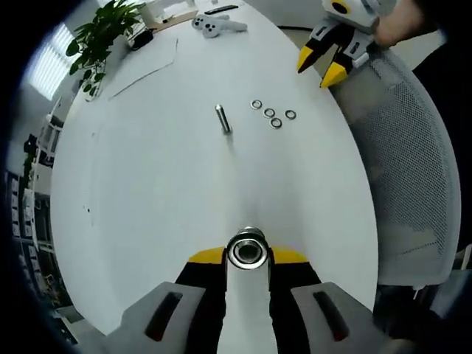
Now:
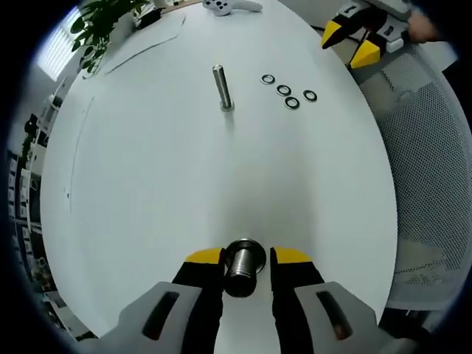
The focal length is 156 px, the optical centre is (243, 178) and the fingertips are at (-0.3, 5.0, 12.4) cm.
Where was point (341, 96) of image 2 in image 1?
[318, 111]
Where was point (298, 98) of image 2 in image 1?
[281, 118]
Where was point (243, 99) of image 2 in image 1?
[238, 124]
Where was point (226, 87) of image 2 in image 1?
[225, 119]
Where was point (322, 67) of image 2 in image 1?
[301, 86]
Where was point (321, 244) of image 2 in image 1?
[314, 242]
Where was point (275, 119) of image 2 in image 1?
[264, 139]
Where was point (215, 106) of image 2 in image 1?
[216, 130]
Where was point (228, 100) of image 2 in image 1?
[228, 127]
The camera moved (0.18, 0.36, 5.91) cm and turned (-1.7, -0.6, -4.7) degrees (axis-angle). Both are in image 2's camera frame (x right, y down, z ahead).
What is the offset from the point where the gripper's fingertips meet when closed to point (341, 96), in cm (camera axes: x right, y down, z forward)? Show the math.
Match in image 1: (318, 111)
Lens distortion: too large to triangulate
Depth ≈ 16.6 cm
Right of the camera ≈ 13.9 cm
Down from the camera ≈ -11.7 cm
Offset = (right, down, depth) - fingertips = (13.9, -11.7, 16.6) - (-0.3, 5.0, 12.4) = (14.2, -16.7, 4.2) cm
Would closing now pinch that exact spot? no
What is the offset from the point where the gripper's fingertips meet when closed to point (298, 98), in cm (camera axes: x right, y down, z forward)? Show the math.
Match in image 1: (281, 118)
Lens distortion: too large to triangulate
Depth ≈ 16.7 cm
Right of the camera ≈ 6.7 cm
Down from the camera ≈ -10.0 cm
Offset = (right, down, depth) - fingertips = (6.7, -10.0, 16.7) - (-0.3, 5.0, 12.4) = (7.0, -15.0, 4.3) cm
Would closing now pinch that exact spot? no
